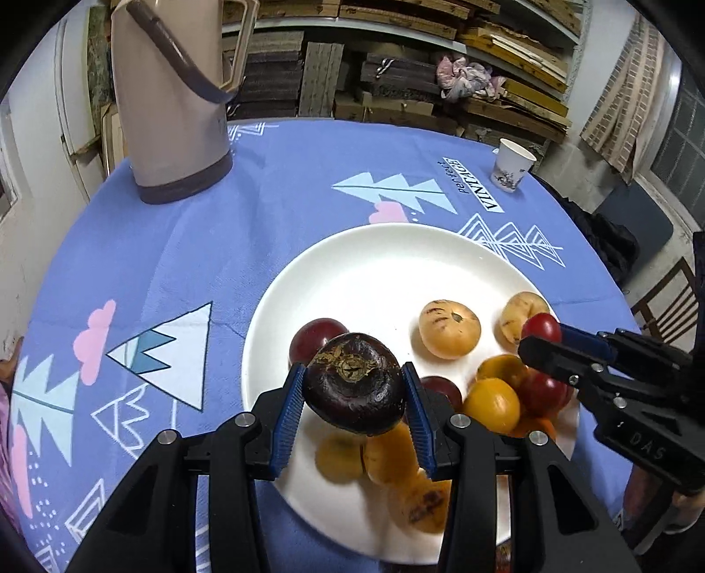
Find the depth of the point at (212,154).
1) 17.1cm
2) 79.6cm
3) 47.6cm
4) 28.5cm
4)
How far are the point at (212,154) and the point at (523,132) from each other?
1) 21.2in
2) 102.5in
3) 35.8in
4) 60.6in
4)
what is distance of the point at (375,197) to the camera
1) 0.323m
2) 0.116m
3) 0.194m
1)
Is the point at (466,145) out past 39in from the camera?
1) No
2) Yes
1)
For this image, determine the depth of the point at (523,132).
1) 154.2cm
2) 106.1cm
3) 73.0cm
2)
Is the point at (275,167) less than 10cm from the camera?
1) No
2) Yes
1)
